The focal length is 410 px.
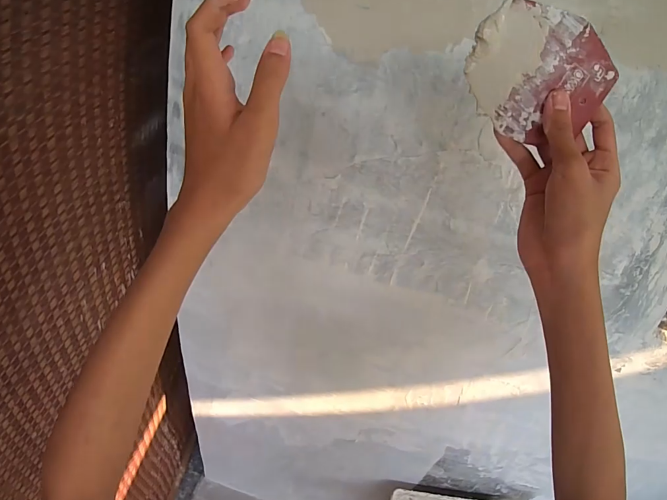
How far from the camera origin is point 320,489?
1.185m

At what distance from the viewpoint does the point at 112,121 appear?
0.595 metres

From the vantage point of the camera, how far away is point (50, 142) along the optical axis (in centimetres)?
46.1

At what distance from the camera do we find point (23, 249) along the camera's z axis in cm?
46.1

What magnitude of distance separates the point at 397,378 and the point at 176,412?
33.15 inches

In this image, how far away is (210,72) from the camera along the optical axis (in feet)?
0.711

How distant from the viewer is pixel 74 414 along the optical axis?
208 mm

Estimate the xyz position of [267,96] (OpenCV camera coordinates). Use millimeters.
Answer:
(-39, -91, 225)

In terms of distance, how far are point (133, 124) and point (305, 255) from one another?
402 millimetres

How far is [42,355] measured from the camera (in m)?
0.533

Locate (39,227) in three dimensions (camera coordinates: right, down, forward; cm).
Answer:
(-43.5, -3.8, 48.4)

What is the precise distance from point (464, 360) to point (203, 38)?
0.684 metres

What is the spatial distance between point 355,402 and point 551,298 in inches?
27.09

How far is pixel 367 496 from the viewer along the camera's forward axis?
1.135 metres

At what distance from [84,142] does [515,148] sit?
1.983 feet

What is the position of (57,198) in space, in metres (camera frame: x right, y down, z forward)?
(-0.424, -0.085, 0.516)

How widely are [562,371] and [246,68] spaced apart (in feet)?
1.706

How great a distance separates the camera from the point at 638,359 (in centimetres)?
59.3
